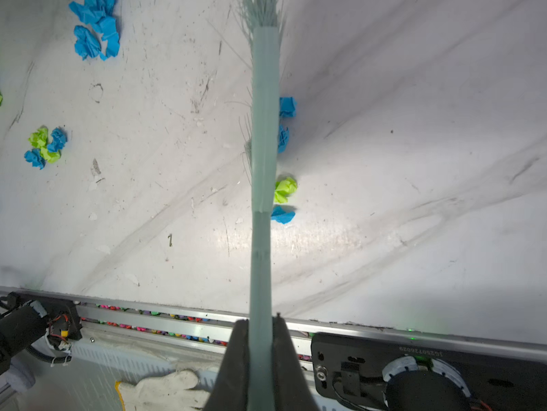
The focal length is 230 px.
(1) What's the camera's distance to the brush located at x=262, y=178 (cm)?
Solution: About 8.9 cm from the camera.
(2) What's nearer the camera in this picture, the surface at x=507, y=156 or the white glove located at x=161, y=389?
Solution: The nearer one is the surface at x=507, y=156.
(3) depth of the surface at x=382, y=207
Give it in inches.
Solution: Somewhere near 8.0 in.
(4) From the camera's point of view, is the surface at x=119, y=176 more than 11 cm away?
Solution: Yes.
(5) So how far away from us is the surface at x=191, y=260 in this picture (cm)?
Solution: The depth is 27.6 cm.
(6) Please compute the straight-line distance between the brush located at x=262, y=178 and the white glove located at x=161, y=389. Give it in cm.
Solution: Best guess: 41.9 cm.
